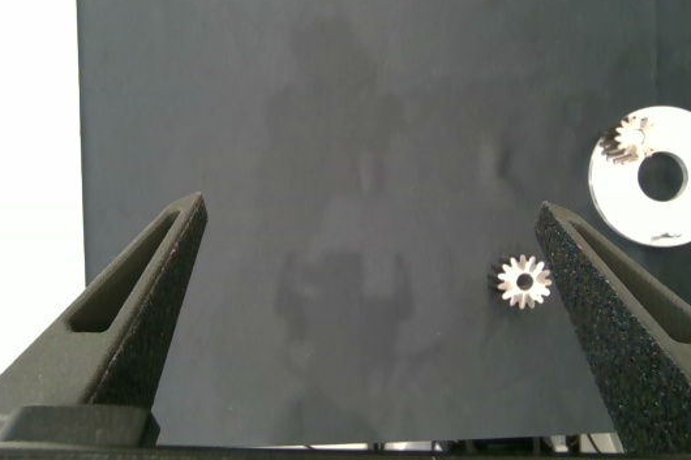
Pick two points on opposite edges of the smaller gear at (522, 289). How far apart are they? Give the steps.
Actual size ≈ 4.8 cm
Opposite edges: (520, 308), (527, 259)
Apparent size = √((527 - 520)² + (308 - 259)²) = 49 px
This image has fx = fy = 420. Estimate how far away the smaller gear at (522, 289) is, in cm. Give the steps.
Distance from the camera = focal length · actual size / apparent size = 420 · 4.8 / 49 = 41.1 cm
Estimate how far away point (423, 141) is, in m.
0.433
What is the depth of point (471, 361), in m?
0.425
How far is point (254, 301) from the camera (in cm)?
43.0
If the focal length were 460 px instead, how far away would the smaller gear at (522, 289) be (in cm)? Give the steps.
Distance from the camera = focal length · actual size / apparent size = 460 · 4.8 / 49 = 45.1 cm
